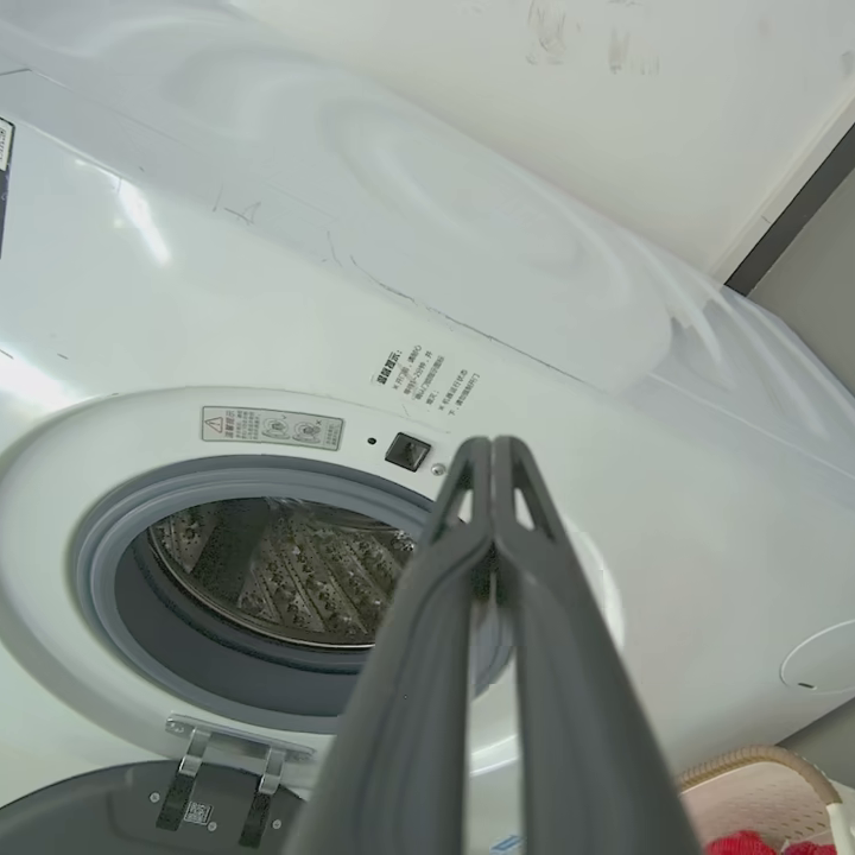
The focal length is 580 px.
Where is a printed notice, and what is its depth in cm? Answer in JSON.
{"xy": [228, 423], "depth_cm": 34.6}
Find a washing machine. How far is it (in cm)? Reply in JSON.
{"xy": [164, 289], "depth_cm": 27.6}
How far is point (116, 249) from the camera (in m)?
0.265
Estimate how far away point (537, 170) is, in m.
0.840
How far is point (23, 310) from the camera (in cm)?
28.3
